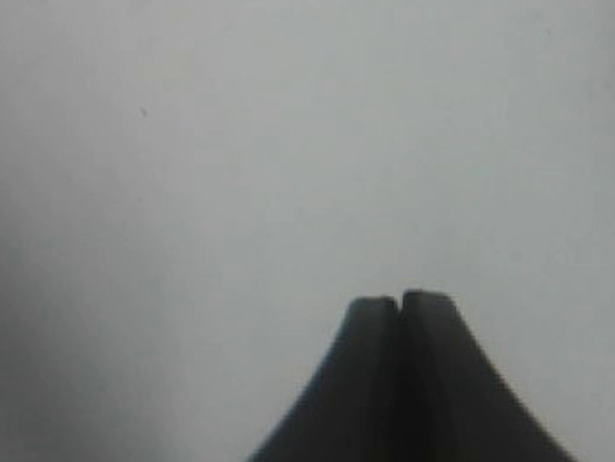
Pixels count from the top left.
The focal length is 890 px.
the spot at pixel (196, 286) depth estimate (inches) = 11.0
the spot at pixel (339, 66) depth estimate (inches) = 9.5
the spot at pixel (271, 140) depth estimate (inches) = 10.2
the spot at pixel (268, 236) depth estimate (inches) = 10.3
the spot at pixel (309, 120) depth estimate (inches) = 9.8
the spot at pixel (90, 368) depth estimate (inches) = 12.2
